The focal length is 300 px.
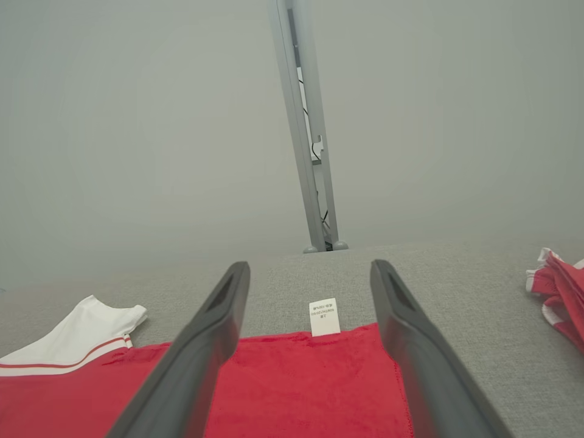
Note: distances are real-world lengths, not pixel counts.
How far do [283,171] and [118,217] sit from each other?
17.60 inches

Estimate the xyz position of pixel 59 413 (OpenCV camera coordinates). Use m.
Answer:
(-0.195, 0.164, 0.251)

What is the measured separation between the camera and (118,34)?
62.7cm

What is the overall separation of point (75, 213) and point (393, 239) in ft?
2.703

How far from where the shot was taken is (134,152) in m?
0.721

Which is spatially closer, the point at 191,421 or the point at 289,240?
the point at 191,421

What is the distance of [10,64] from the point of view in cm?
66.6

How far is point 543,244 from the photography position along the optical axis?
365mm

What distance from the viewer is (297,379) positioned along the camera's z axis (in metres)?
0.236

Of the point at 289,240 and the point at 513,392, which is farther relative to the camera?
the point at 289,240

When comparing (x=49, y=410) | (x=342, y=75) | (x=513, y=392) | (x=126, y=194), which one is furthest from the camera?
(x=126, y=194)

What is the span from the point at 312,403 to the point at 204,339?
0.582 ft

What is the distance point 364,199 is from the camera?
2.334ft

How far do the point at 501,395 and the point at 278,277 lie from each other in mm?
264

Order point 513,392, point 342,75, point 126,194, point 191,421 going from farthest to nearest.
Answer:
1. point 126,194
2. point 342,75
3. point 513,392
4. point 191,421

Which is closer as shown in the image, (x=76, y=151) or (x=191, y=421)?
(x=191, y=421)

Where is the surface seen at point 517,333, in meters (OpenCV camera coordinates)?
(0.188, 0.095, 0.239)

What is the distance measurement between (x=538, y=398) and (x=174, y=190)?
743mm

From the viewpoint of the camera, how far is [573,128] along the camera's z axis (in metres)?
0.565

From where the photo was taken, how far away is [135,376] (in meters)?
0.271

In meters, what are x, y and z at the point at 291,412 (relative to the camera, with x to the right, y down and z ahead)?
(-0.001, 0.137, 0.212)

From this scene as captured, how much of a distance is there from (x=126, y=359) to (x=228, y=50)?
1.918 feet

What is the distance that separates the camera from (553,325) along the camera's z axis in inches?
9.29
